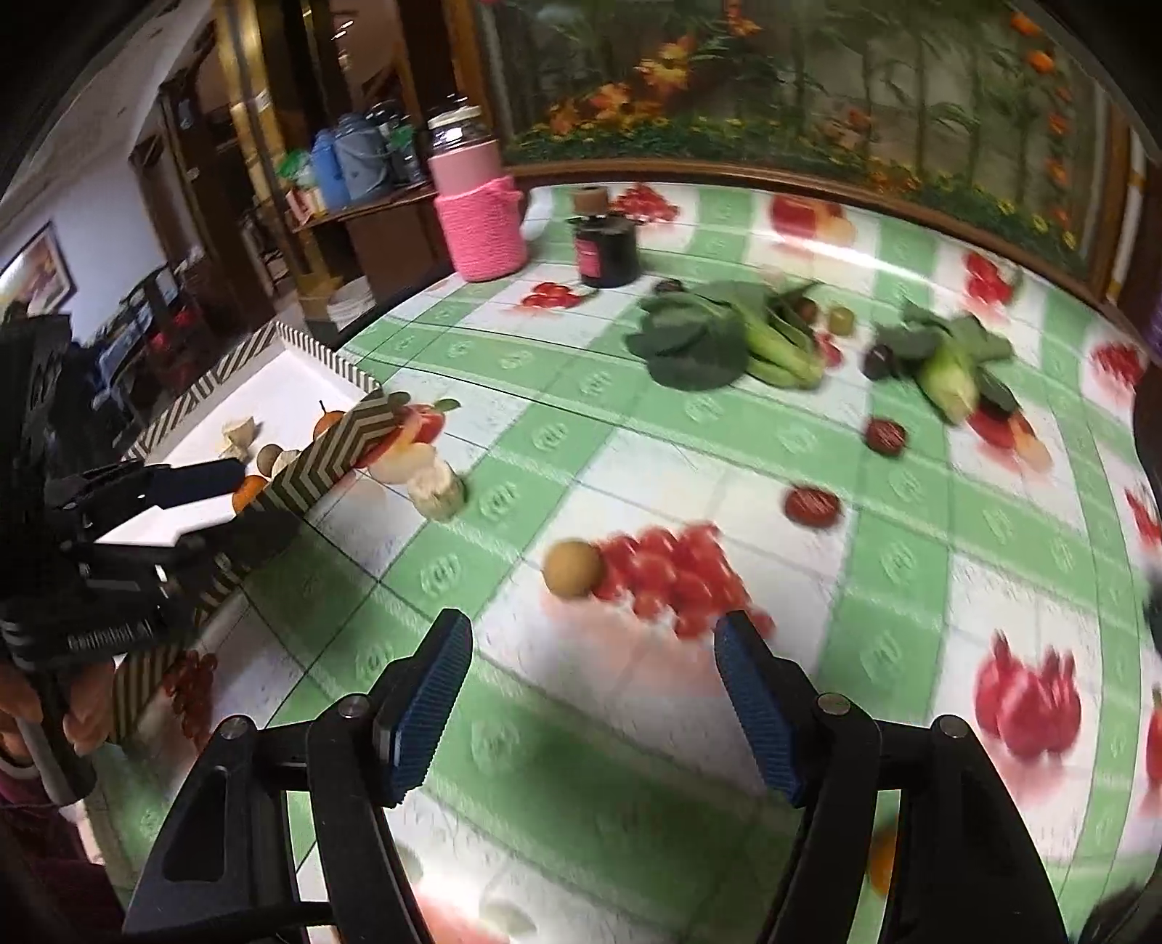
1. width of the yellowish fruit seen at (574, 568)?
2.4 cm.
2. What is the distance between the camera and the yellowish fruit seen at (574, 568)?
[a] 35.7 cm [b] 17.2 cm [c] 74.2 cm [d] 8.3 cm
[b]
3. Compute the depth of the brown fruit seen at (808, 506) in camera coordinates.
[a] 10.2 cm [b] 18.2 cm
[b]
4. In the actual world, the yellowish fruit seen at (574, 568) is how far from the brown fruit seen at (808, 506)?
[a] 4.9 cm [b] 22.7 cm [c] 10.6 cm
[c]
